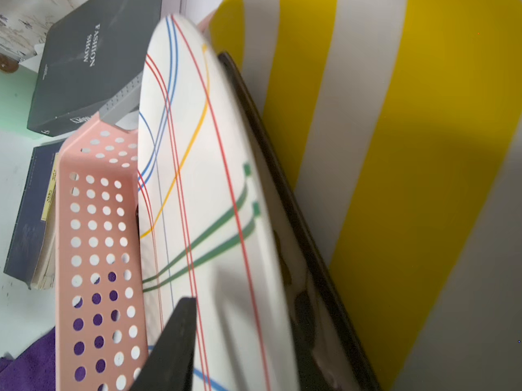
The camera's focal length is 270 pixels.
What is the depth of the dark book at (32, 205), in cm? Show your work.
Physical size ≈ 19.9 cm
Edge pixels: (27, 285), (37, 147)
Apparent size = sqrt((37 - 27)^2 + (285 - 147)^2) = 138 px
Depth = focal length * physical size / apparent size = 270 * 19.9 / 138 = 38.9 cm
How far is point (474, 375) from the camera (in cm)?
7.5
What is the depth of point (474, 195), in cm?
7.3
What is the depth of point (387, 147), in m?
0.093
